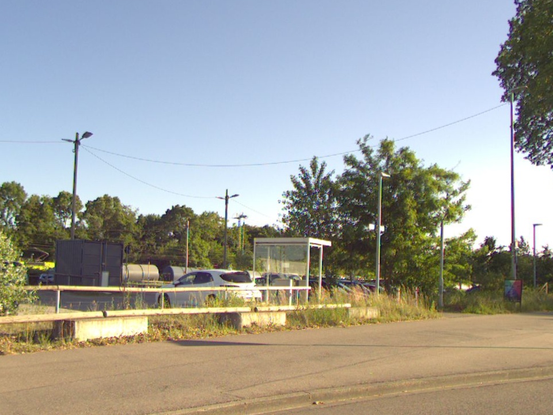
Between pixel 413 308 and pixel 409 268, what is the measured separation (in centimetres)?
856

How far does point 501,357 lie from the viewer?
385 inches

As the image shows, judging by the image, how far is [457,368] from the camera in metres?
8.53

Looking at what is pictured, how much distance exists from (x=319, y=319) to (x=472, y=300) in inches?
425

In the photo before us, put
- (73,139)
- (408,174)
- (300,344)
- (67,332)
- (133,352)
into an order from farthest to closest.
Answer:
1. (73,139)
2. (408,174)
3. (300,344)
4. (67,332)
5. (133,352)

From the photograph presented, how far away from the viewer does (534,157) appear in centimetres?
4938

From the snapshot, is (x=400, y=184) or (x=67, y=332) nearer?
(x=67, y=332)

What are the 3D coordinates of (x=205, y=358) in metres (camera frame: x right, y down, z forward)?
(-1.00, 2.06, 7.92)

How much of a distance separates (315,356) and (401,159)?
18.4 metres

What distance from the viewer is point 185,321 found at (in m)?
11.3

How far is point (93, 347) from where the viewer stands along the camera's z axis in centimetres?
824

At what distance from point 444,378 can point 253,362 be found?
2693mm

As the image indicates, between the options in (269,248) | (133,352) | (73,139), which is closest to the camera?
(133,352)

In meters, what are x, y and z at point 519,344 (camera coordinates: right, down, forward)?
(4.55, 2.52, 11.42)

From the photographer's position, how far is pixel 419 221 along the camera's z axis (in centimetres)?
2687

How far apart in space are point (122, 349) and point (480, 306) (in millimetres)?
17034

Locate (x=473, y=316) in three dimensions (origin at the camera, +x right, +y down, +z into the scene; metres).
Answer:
(5.65, 3.09, 17.45)

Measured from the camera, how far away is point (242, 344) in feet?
31.3

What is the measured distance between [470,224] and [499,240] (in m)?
30.6

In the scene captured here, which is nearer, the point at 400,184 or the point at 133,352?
the point at 133,352

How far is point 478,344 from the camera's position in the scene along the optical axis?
1104cm

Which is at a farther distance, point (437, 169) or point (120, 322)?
point (437, 169)

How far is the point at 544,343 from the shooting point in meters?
11.9
